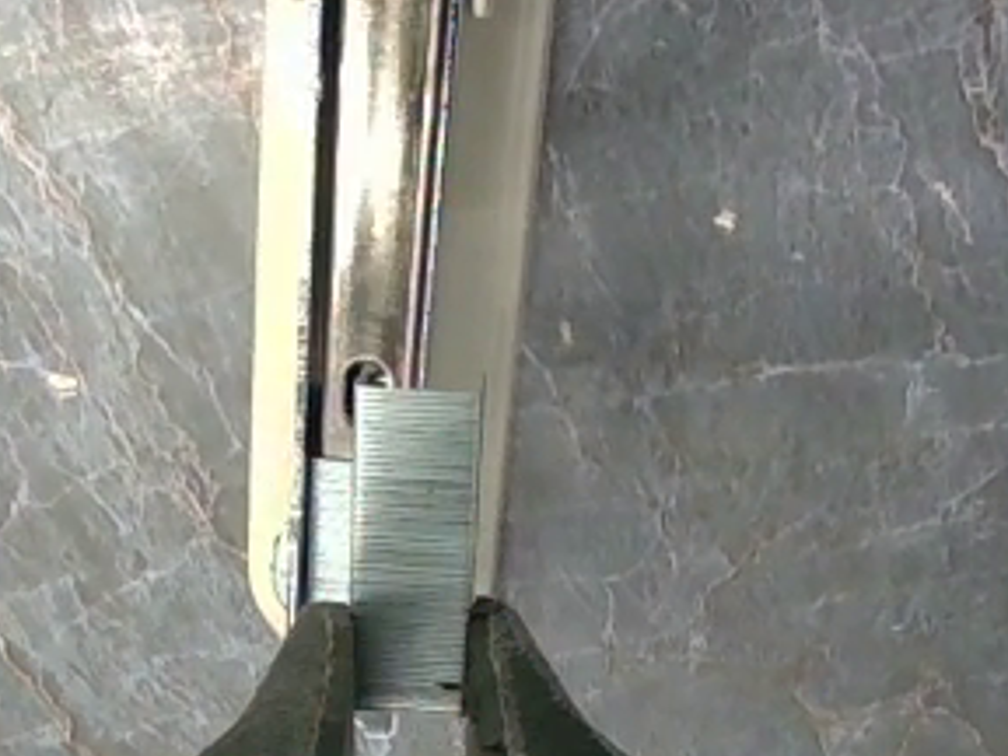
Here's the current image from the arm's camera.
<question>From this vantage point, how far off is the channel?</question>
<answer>The channel sits about 0.146 m away.</answer>
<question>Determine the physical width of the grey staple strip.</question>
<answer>Maybe 0.013 m.</answer>
